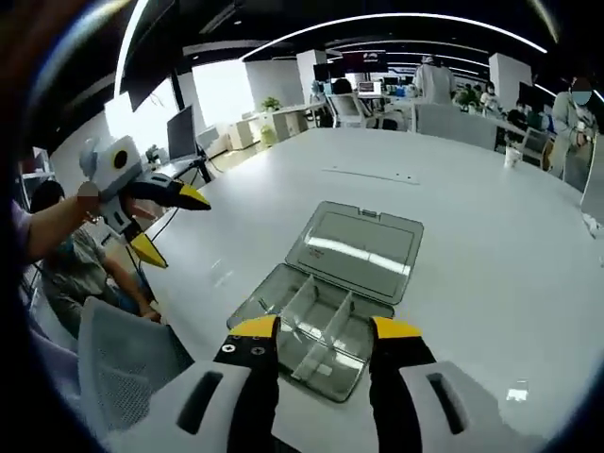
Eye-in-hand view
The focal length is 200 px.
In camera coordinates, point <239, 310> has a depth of 8.7 in.
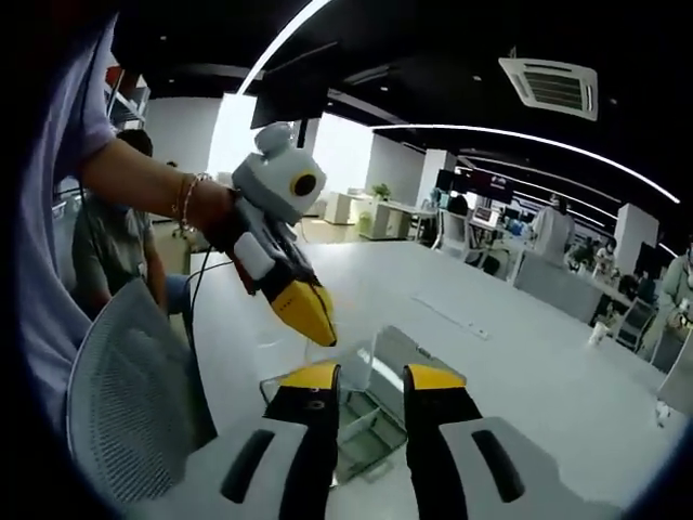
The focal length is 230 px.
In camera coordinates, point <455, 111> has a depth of 127.6 in.
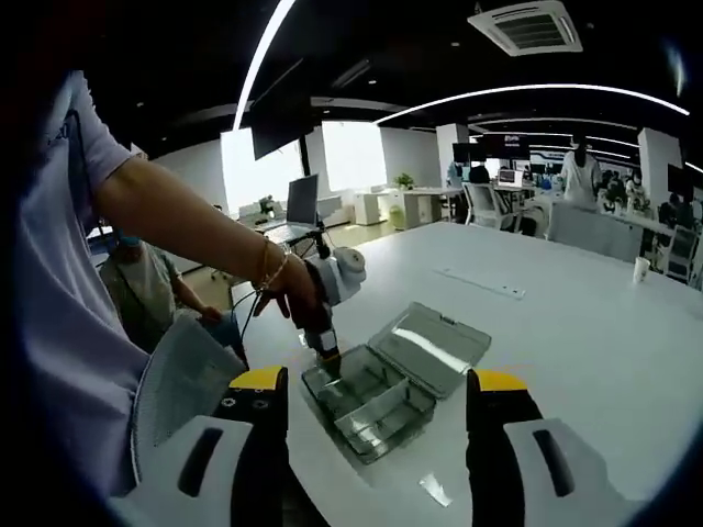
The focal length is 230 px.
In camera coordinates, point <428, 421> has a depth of 10.1 in.
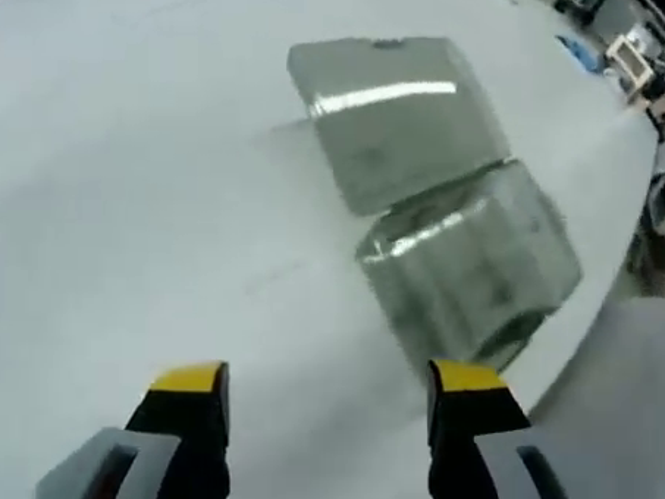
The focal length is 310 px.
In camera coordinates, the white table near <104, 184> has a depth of 7.2 in.
